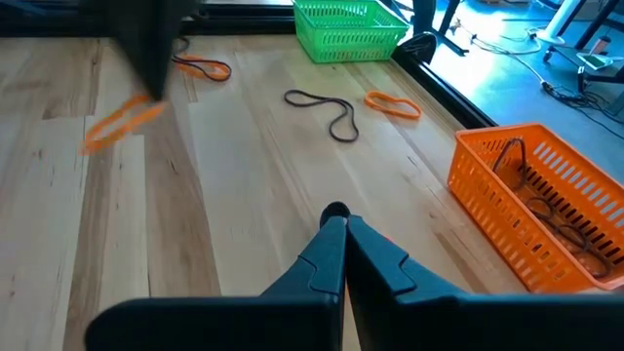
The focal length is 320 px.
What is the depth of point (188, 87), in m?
0.372
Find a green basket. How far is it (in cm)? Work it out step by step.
Position in the image: (349, 30)
Endpoints: (296, 31), (406, 31)
Apparent size = 406 − 296 = 110 px
Real size ≈ 16.0 cm
Depth = focal length × real size ÷ apparent size = 320 × 16.0 ÷ 110 = 46.5 cm
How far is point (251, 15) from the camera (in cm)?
51.0
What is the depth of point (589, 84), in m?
2.589
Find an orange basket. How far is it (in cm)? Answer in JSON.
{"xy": [556, 268], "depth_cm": 21.5}
